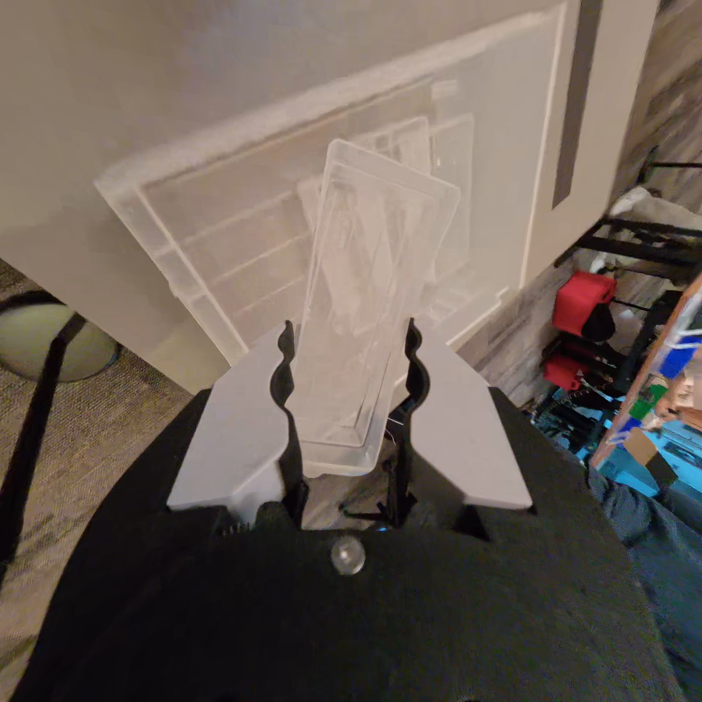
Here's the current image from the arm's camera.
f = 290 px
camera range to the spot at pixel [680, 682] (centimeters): 62.4
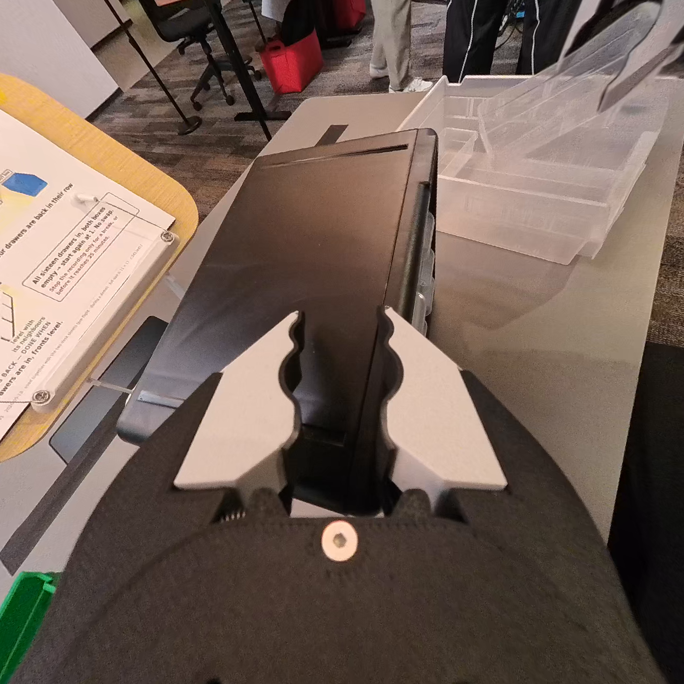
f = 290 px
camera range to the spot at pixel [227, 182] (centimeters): 199.2
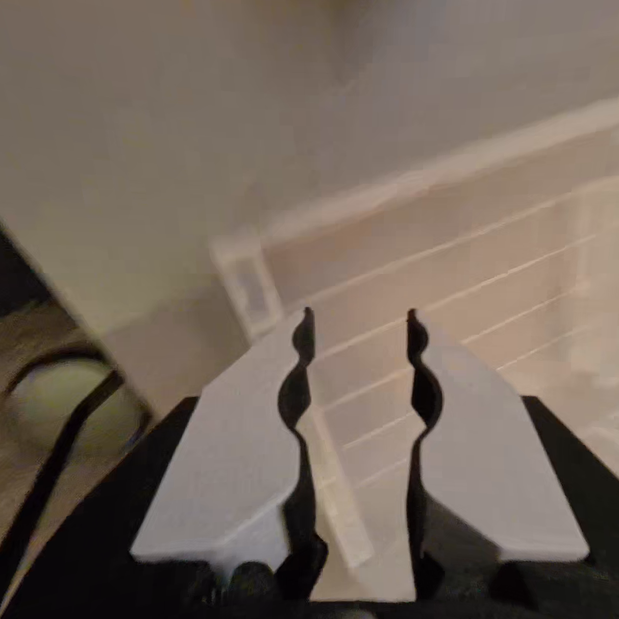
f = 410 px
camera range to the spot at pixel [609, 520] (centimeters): 5.8
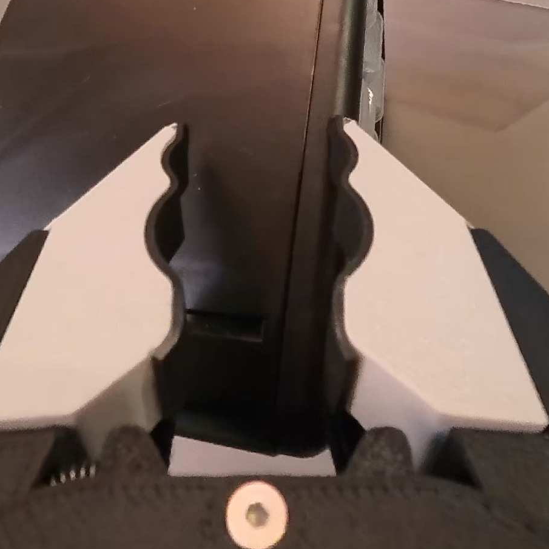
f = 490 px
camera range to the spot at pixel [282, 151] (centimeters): 14.9
